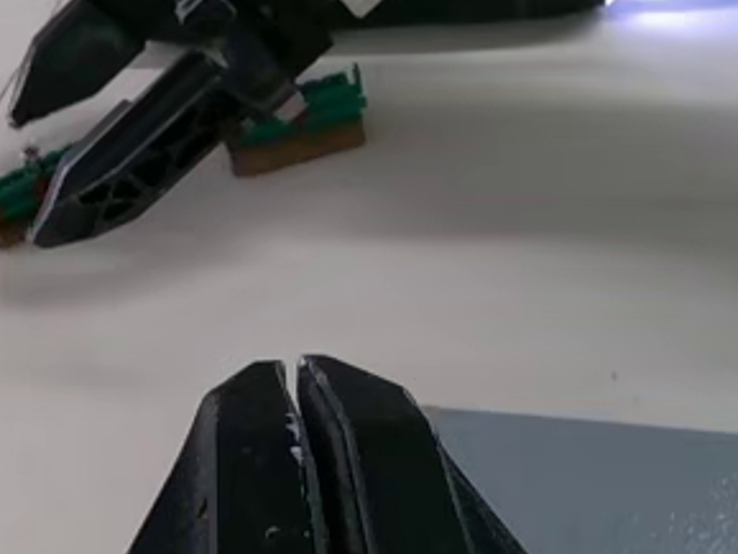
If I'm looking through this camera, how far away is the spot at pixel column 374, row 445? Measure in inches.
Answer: 2.9 inches
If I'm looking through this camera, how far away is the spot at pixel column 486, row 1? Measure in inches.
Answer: 13.6 inches
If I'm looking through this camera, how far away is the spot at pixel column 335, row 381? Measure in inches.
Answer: 3.3 inches
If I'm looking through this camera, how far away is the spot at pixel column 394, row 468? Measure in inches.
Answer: 2.8 inches
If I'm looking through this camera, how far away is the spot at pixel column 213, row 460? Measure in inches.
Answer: 2.9 inches
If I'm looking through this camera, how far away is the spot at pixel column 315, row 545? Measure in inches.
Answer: 2.6 inches
